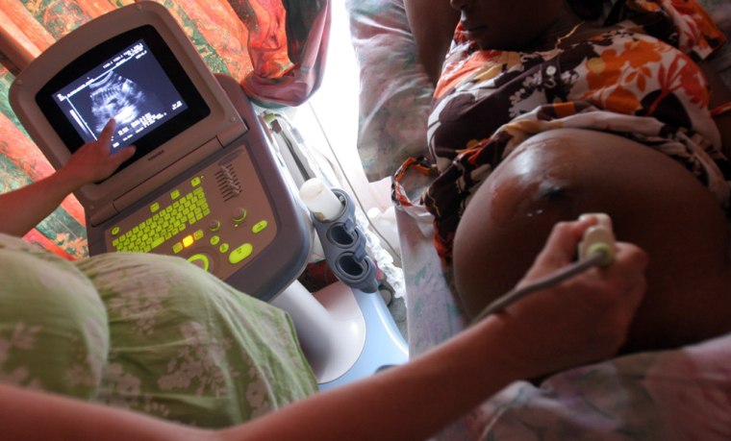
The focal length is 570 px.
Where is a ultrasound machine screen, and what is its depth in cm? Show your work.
Pixel: (123, 94)
Endpoints: (38, 102), (194, 88)
Size in the image = √((194 − 38)² + (102 − 88)²) = 157 px
Actual size ≈ 26.0 cm
Depth = focal length × actual size / size in the image = 570 × 26.0 / 157 = 94.4 cm
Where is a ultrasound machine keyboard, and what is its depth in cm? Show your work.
Pixel: (203, 219)
Endpoints: (107, 240), (268, 204)
Size in the image = √((268 − 107)² + (240 − 204)²) = 165 px
Actual size ≈ 27.2 cm
Depth = focal length × actual size / size in the image = 570 × 27.2 / 165 = 94.0 cm
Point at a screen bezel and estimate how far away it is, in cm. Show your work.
Pixel: (103, 56)
Endpoints: (36, 94), (197, 90)
Size in the image = √((197 − 36)² + (94 − 90)²) = 161 px
Actual size ≈ 26.8 cm
Depth = focal length × actual size / size in the image = 570 × 26.8 / 161 = 94.9 cm
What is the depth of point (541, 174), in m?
0.594
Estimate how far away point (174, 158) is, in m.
0.986
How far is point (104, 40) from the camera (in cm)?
91.3
